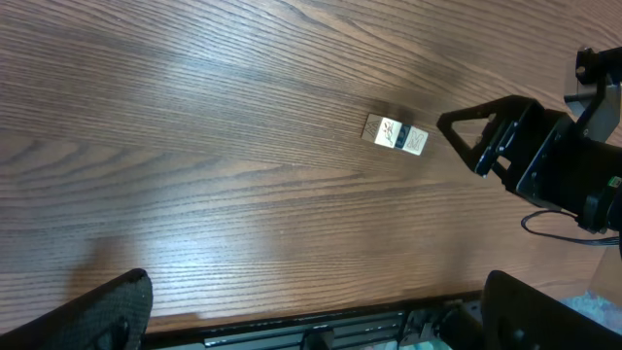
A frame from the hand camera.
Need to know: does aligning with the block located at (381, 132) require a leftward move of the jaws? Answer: No
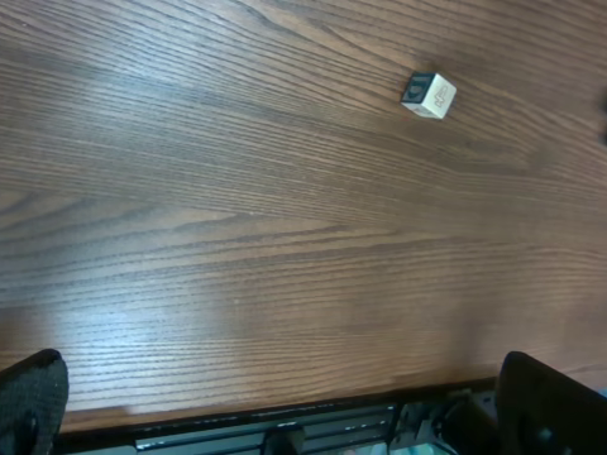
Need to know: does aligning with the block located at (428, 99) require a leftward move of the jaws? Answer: No
